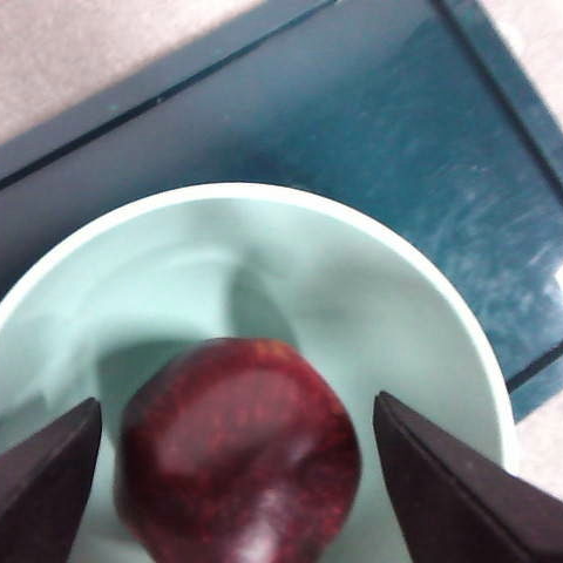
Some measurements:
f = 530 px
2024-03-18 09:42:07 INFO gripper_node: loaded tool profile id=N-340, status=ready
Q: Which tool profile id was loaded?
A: The loaded tool profile id was N-340.
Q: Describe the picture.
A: A shiny dark red, fruit-like round object sits in a pale mint-green bowl between two dark gripper fingers, with a dark teal surface behind.
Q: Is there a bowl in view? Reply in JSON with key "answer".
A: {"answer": "yes"}
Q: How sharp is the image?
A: Somewhat soft and grainy.
